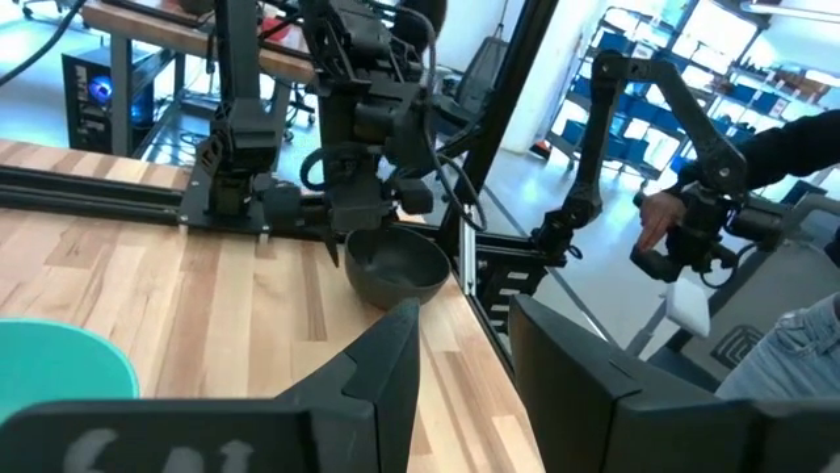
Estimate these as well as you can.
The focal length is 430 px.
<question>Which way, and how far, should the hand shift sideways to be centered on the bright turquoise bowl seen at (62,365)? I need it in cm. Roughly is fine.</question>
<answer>21 cm left.</answer>
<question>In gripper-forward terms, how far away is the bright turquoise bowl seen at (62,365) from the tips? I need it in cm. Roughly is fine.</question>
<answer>Around 10 cm.</answer>
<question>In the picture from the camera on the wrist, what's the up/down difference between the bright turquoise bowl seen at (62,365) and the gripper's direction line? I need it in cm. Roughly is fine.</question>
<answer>9 cm down.</answer>
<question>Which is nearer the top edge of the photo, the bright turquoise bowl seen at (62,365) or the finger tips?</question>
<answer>The finger tips.</answer>
